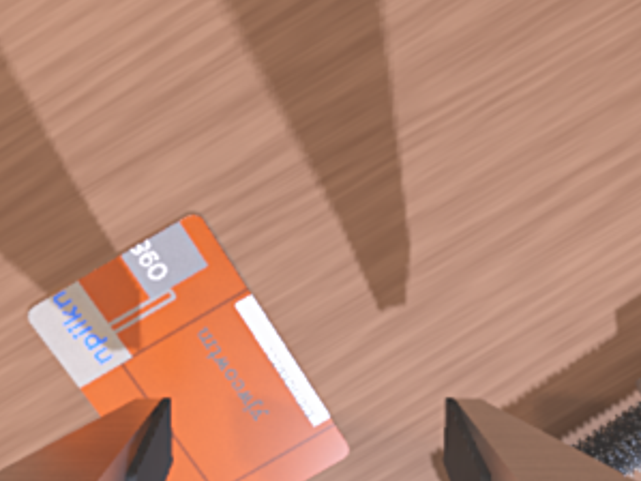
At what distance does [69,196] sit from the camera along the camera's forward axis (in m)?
0.17

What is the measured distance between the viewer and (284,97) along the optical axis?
0.17m

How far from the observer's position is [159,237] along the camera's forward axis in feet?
0.57

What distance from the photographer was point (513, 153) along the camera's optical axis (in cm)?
18.0

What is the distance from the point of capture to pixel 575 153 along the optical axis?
182 mm

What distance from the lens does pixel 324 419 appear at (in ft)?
0.64

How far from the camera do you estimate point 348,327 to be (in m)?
0.19

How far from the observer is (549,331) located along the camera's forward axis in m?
0.20

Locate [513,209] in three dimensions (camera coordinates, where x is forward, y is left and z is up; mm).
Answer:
(184, -54, 9)

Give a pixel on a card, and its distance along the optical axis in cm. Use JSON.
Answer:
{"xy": [196, 357], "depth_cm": 18.4}
